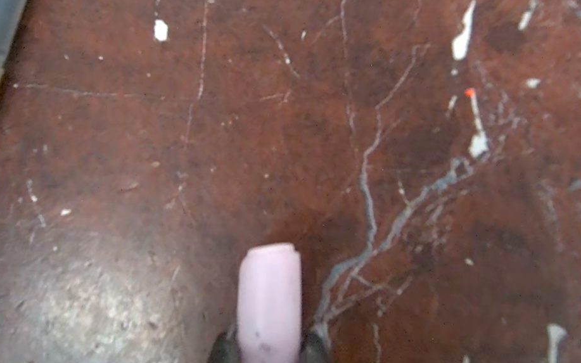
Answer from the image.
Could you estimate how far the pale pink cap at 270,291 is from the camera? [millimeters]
The pale pink cap at 270,291 sits about 89 mm away.

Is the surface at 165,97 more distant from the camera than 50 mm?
Yes.

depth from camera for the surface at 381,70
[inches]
Depth: 4.0 in.

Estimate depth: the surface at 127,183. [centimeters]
It's about 10.5 cm away.

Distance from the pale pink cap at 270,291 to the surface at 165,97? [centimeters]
5.0 cm

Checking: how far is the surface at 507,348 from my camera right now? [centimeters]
Around 10.5 cm.

